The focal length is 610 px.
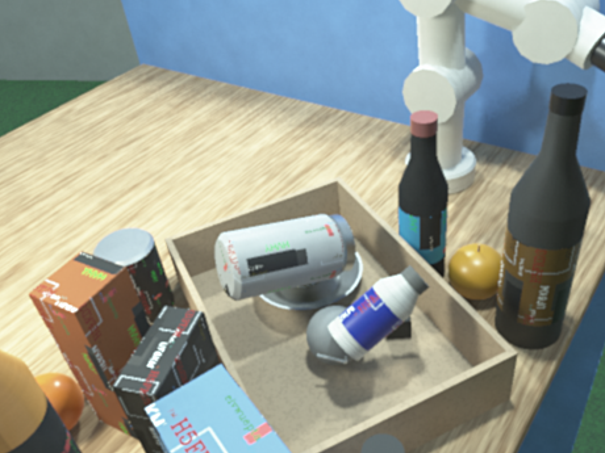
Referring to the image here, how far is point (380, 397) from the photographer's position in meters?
0.650

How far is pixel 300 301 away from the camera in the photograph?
2.543 feet

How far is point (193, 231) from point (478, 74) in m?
0.459

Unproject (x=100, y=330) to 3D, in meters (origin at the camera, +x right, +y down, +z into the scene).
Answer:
(-0.185, 0.096, 0.559)

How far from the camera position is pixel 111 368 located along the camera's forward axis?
58.3 centimetres

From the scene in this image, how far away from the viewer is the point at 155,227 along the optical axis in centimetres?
95.0

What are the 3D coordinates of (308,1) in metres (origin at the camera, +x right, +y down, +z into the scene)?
(0.011, -0.402, 1.097)

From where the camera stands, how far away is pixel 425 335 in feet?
2.332

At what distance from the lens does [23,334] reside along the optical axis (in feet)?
2.613

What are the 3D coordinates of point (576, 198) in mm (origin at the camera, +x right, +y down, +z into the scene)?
(258, -26, 563)

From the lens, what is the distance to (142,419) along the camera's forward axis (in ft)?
1.697

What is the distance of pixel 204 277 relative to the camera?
2.753 ft

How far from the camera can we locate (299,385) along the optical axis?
675mm

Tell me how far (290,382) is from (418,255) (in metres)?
0.212

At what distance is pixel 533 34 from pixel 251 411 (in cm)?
60.9
